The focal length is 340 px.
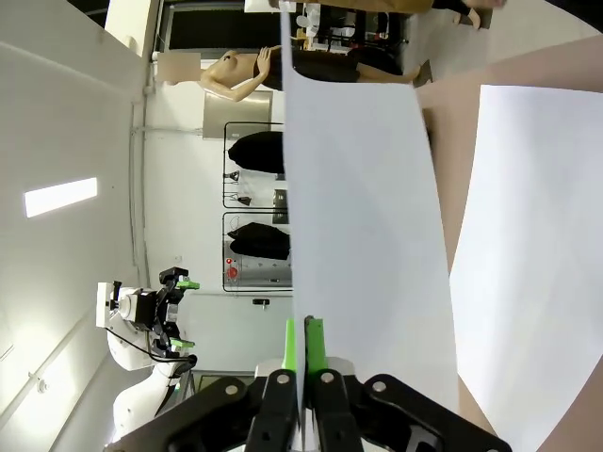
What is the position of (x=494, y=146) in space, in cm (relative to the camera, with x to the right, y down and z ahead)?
(18.1, -8.5, 27.9)

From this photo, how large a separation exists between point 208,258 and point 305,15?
10.656 feet

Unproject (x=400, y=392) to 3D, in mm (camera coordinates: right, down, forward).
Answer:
(29, 45, 89)

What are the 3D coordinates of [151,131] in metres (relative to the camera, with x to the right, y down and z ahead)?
(-1.959, -1.355, 3.972)

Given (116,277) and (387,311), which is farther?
(116,277)

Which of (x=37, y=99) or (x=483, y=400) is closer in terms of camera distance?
(x=483, y=400)

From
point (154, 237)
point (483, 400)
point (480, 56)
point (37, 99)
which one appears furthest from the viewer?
point (154, 237)

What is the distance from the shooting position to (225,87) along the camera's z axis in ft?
6.070

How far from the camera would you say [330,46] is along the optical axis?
2.591m

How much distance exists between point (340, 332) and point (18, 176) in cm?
263.1

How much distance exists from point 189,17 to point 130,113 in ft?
5.023

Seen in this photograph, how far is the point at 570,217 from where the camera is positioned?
0.190 meters

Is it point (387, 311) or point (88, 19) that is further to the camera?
point (88, 19)

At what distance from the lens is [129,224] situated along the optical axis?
12.701ft

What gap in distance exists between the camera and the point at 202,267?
4.520 metres

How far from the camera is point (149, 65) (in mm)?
3744

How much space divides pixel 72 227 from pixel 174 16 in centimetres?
308.5

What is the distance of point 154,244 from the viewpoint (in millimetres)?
4353

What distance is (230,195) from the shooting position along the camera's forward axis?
4.295 metres

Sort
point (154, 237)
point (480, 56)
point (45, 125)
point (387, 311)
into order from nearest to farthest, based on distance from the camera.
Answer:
point (387, 311)
point (480, 56)
point (45, 125)
point (154, 237)

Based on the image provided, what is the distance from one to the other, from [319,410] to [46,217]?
2.937 metres

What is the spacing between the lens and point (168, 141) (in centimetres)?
403.8

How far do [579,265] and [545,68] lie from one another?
0.509 feet
